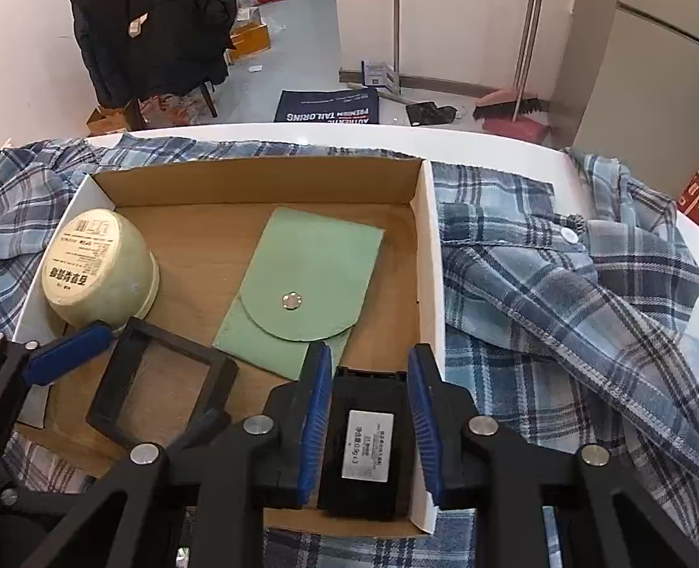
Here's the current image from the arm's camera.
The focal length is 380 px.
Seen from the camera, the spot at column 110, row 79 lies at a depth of 1.103 meters.
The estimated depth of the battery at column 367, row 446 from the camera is 0.154 meters.
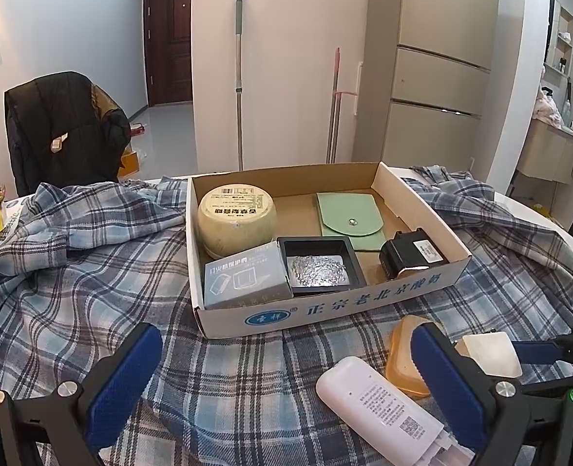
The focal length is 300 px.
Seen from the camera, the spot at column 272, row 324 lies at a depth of 0.210 meters.
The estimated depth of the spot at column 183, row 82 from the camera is 3.682 meters.
